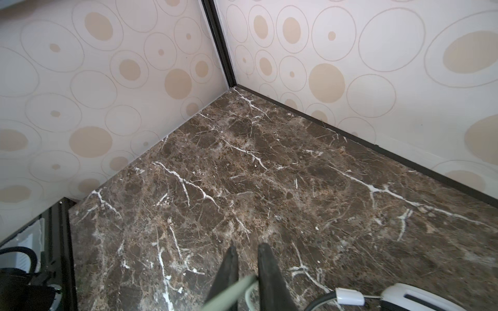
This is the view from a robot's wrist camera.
which way to nudge the arm for the white-and-black headphones at (404, 296), left or right
right
How far is the white-and-black headphones at (404, 296) beyond where the jaws currently end, along the gripper axis?
around 56 mm
